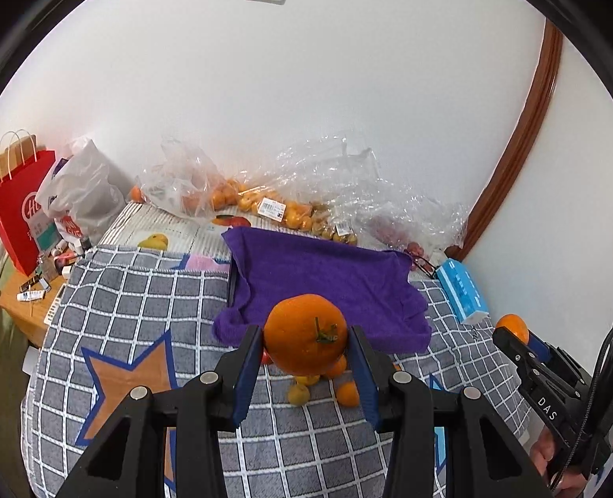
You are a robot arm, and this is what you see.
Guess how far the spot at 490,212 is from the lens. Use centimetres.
about 61.9 centimetres
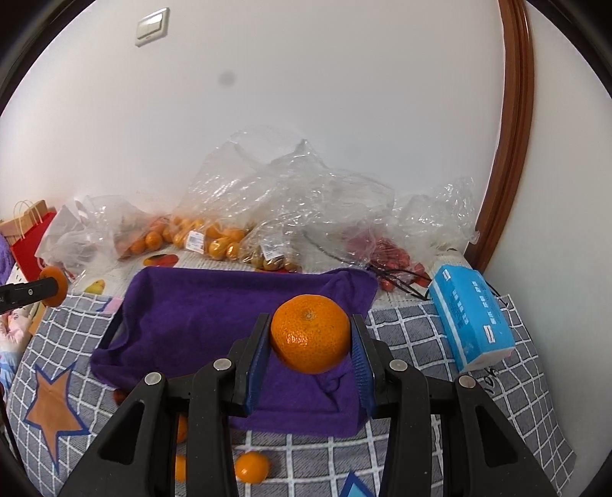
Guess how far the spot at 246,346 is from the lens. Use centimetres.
about 8.7 centimetres
